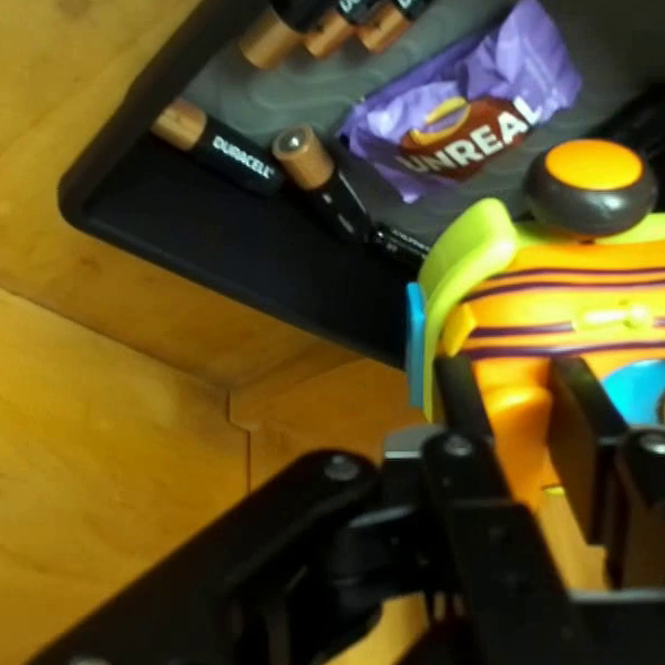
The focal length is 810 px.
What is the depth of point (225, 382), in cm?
38.7
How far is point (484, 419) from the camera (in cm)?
14.0
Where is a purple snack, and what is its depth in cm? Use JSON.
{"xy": [467, 103], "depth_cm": 23.1}
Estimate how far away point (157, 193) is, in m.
0.237
